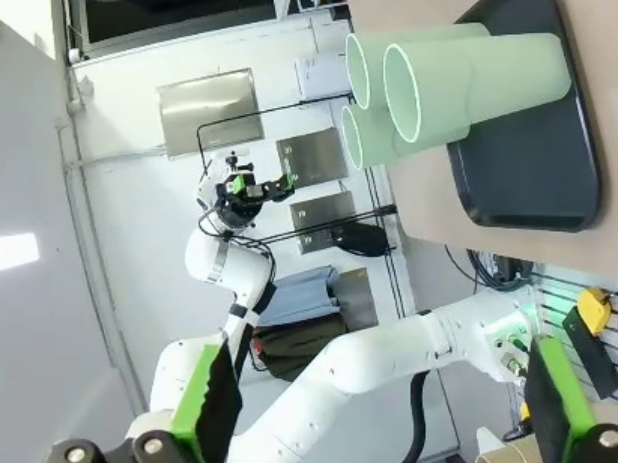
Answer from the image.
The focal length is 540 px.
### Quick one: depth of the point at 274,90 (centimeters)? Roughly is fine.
432 cm

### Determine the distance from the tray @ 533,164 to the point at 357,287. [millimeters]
3903 mm

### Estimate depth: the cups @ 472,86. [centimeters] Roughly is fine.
42 cm

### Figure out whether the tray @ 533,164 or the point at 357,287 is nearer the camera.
the tray @ 533,164

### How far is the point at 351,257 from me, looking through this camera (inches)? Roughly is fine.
174 in

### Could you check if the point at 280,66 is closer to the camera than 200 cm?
no

